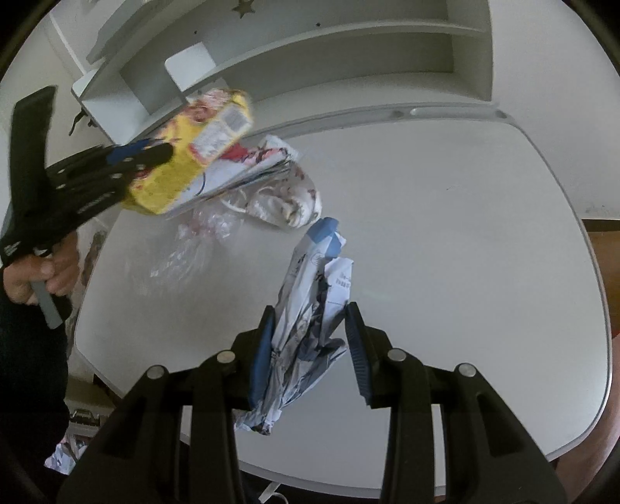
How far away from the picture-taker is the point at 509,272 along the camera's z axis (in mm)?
133

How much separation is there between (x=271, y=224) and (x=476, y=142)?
0.823 ft

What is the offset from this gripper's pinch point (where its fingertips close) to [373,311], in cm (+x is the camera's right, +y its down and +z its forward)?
(4.2, 0.2, 2.8)

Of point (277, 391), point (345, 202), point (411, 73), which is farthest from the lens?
point (411, 73)

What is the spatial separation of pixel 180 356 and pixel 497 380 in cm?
25.9

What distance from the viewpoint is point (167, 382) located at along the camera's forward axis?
2.39 inches

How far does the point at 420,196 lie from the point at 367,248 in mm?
70

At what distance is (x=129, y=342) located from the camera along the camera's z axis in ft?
0.705

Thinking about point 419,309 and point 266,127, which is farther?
point 266,127

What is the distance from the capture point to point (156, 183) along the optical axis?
0.571 ft

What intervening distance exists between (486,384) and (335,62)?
49.8 centimetres

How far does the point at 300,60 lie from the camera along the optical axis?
343mm

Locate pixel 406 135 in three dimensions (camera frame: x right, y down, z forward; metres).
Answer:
(0.110, -0.139, 0.235)

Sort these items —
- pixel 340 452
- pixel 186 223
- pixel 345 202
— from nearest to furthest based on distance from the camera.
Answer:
pixel 340 452 < pixel 345 202 < pixel 186 223

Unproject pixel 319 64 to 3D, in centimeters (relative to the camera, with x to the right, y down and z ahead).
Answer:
(1.6, -36.4, 34.8)

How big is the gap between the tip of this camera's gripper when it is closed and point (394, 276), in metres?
0.072

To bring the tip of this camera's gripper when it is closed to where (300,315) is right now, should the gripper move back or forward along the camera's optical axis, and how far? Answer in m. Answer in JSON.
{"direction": "back", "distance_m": 0.023}

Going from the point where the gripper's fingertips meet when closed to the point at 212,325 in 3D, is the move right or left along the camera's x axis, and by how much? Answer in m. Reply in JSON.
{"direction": "left", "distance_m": 0.088}

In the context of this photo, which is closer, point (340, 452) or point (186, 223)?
point (340, 452)

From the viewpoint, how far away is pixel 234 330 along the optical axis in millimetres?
182

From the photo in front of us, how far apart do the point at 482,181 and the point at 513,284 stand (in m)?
0.105

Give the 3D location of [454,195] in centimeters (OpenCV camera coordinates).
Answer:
(12.8, -5.3, 17.9)

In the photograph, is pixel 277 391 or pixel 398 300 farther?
pixel 398 300

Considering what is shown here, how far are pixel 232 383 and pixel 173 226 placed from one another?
28.6 cm

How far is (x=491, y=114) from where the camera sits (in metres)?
0.215

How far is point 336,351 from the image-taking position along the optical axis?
10.8 cm

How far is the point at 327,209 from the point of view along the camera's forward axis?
213 mm
